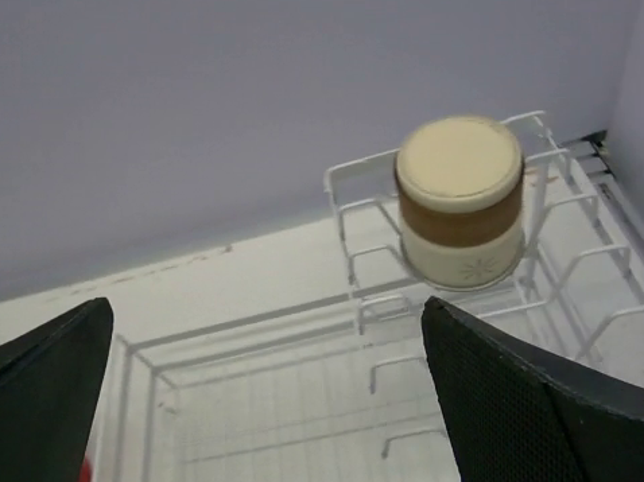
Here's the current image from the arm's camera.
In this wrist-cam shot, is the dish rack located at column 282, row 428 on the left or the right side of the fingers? right
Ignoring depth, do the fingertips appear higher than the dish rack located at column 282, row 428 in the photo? yes
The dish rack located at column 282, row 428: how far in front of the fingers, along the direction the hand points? 0.113 m
